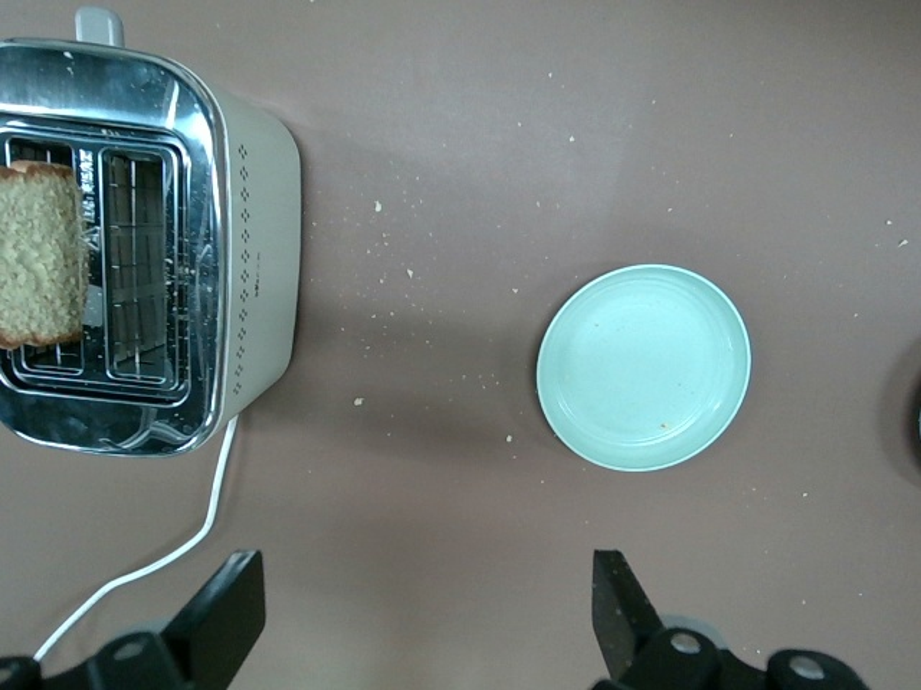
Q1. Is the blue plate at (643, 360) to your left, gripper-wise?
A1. no

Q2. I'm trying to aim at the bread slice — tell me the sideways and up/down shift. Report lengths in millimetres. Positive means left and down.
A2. [236, -108]

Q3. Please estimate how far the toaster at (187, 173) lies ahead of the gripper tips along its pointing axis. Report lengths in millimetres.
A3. 168

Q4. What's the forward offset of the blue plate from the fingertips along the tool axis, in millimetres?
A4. 368

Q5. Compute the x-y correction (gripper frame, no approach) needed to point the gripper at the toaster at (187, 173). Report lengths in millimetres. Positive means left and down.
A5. [150, -151]

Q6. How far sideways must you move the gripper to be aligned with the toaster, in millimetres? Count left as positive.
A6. 150

